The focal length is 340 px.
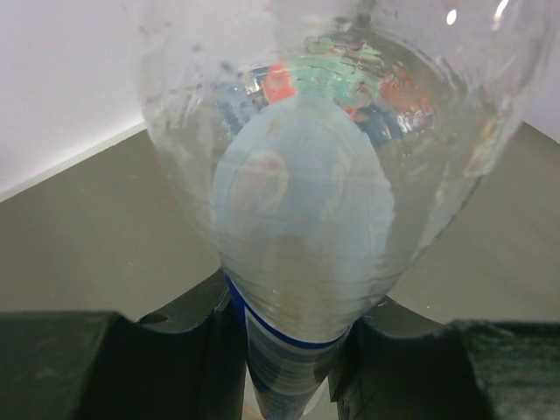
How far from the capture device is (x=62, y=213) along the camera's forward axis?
562mm

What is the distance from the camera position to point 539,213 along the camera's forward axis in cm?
58.0

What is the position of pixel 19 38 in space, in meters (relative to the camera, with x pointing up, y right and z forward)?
(0.239, -0.367, 0.469)

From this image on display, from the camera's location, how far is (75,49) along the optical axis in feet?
1.714

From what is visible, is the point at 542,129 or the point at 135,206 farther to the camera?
the point at 542,129

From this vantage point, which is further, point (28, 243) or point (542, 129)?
point (542, 129)

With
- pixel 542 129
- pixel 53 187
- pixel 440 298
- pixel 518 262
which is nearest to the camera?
pixel 440 298

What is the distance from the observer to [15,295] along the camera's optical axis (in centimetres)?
48.9

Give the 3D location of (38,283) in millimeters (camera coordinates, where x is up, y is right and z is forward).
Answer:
(-107, -363, 499)

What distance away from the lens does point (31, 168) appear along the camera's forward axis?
597 mm

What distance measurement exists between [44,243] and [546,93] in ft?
3.077

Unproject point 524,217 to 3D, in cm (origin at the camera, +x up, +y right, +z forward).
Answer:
(-1.2, 40.8, 57.5)

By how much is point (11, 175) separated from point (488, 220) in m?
0.819

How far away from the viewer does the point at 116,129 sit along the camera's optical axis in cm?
65.4

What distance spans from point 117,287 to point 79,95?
332 millimetres

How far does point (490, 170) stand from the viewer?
2.057ft

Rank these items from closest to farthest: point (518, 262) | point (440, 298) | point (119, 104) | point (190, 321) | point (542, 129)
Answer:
point (190, 321) → point (440, 298) → point (518, 262) → point (119, 104) → point (542, 129)

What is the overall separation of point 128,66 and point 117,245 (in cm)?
31.3

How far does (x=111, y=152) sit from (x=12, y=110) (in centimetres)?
15.4

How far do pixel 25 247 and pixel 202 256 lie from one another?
279 millimetres

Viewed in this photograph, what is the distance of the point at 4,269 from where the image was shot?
1.671 ft

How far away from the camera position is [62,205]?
1.872 feet

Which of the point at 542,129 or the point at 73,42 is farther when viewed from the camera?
the point at 542,129
